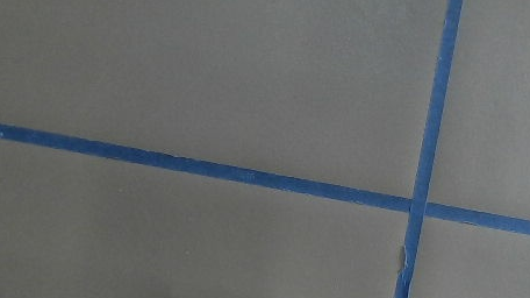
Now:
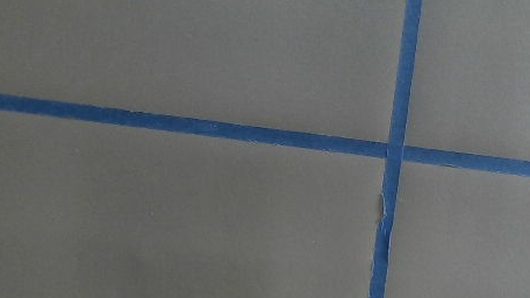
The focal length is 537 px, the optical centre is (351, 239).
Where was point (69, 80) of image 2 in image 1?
[117, 124]
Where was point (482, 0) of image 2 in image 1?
[505, 73]
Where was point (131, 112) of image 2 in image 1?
[174, 157]
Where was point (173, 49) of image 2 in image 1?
[217, 101]
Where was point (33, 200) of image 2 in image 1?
[74, 234]
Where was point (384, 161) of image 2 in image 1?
[407, 215]
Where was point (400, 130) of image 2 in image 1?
[424, 188]
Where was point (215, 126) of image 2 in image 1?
[252, 174]
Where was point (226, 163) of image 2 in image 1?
[259, 209]
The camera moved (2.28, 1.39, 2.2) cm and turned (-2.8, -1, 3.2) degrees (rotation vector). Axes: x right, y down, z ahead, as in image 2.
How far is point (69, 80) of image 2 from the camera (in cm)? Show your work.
In image 1: (117, 124)
Lens distortion: small
With the camera's turn undone = (117, 124) rotated by (2.8, 1, -3.2) degrees = (119, 110)
Parallax in x = 119 − 69 = 50 px
Pixels from centre = 119 − 351 = -232 px
Depth = (focal length × move right − pixels from centre × move ahead) ÷ parallax = (537 × 2.28 − (-232) × 2.2) ÷ 50 = (1224.36 − (-510.4)) ÷ 50 = 1734.76 ÷ 50 = 34.7 cm
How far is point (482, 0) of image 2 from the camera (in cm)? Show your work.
In image 1: (505, 73)
Lens distortion: small
With the camera's turn undone = (505, 73) rotated by (2.8, 1, -3.2) degrees = (507, 34)
Parallax in y = 34 − 0 = 34 px
Pixels from centre = 34 − 239 = -205 px
Depth = (focal length × move down − pixels from centre × move ahead) ÷ parallax = (537 × 1.39 − (-205) × 2.2) ÷ 34 = (746.43 − (-451)) ÷ 34 = 1197.43 ÷ 34 = 35.2 cm
